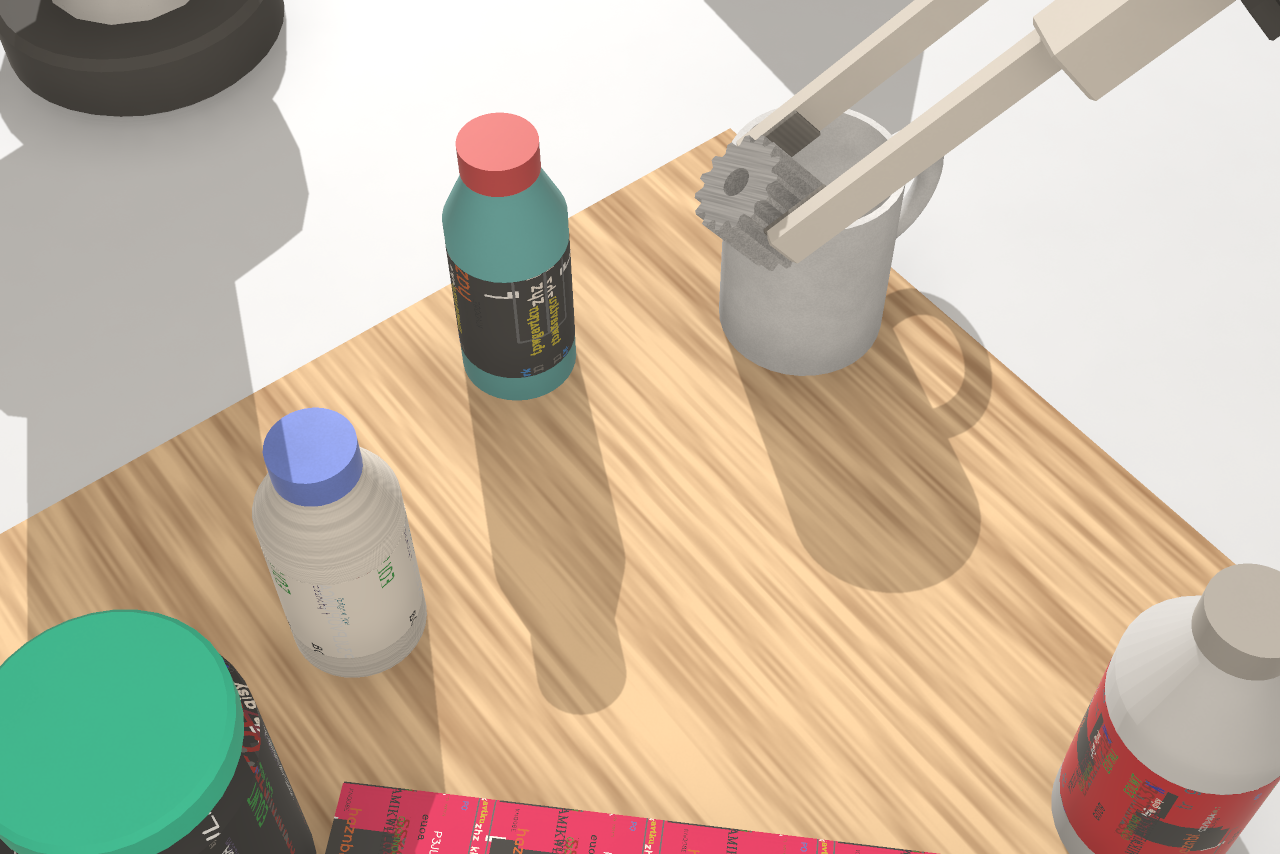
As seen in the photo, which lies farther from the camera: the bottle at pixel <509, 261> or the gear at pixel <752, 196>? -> The bottle.
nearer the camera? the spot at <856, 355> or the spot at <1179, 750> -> The spot at <1179, 750>.
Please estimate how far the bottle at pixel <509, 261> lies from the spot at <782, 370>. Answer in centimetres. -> 13.5 centimeters.
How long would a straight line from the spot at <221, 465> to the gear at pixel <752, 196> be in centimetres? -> 31.4 centimeters.
